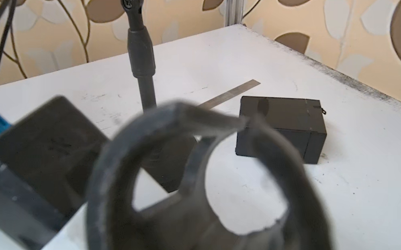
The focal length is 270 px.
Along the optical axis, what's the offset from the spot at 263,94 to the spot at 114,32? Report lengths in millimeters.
Compared with the spot at 263,94, the spot at 114,32 is farther from the lens by 164 mm.
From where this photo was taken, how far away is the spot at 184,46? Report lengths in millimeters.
Seen from the camera, the spot at 184,46 lies at a depth of 643 mm.
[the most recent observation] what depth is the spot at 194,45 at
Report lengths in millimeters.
Along the camera's viewing axis, the spot at 194,45 is 642 mm out.
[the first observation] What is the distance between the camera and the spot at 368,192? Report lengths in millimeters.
The spot at 368,192 has a depth from the camera of 314 mm.
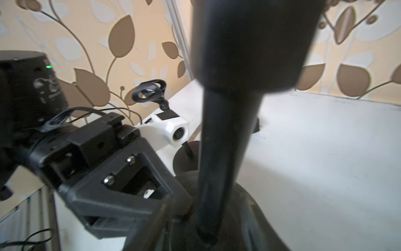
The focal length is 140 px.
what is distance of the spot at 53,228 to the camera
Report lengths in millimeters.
The camera sees the spot at 53,228 at a depth of 351 mm.
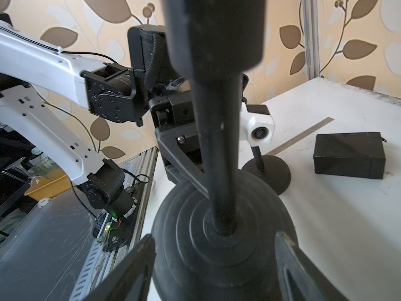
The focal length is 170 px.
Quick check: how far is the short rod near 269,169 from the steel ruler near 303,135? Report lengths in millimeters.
The distance from the short rod near 269,169 to the steel ruler near 303,135 is 145 mm.
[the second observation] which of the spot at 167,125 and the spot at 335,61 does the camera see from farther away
Given the spot at 167,125 and the spot at 335,61, the farther one from the lens is the spot at 335,61.
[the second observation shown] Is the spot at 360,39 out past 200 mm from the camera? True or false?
True.
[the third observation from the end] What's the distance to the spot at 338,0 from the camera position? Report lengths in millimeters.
In camera coordinates, the spot at 338,0 has a depth of 527 mm.
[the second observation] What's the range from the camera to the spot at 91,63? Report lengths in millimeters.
The picture puts the spot at 91,63 at a depth of 483 mm.
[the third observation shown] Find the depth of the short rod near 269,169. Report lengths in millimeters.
The short rod near 269,169 is at a depth of 371 mm.
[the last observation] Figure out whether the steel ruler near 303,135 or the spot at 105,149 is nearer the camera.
Out of the spot at 105,149 and the steel ruler near 303,135, closest to the camera is the steel ruler near 303,135.
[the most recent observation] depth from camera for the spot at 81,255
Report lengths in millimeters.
Relative to the camera, the spot at 81,255 sits at a depth of 450 mm.
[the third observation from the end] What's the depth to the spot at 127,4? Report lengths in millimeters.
From where the picture was taken, the spot at 127,4 is about 250 mm away.
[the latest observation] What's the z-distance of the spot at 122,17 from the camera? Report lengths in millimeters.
From where the picture was taken, the spot at 122,17 is about 544 mm away.
